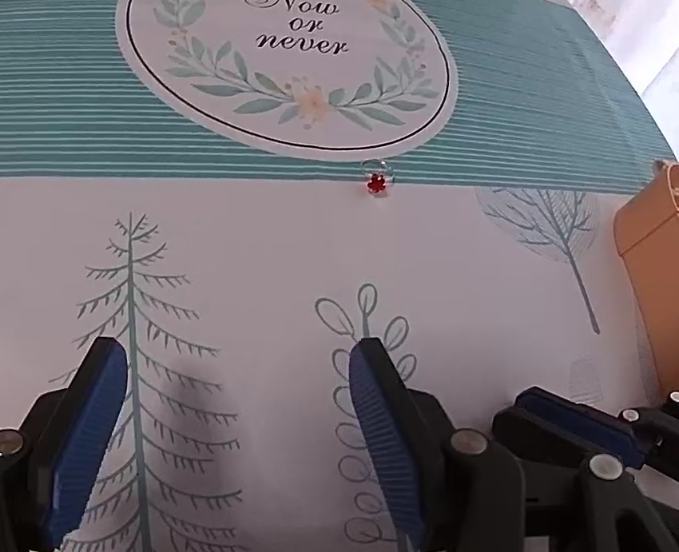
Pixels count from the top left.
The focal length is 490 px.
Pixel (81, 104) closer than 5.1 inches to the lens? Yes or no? no
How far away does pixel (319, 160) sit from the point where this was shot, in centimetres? 21.4 centimetres
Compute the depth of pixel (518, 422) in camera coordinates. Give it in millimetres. 169 millimetres
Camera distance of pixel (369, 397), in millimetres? 105 millimetres
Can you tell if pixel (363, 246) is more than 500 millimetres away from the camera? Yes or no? no
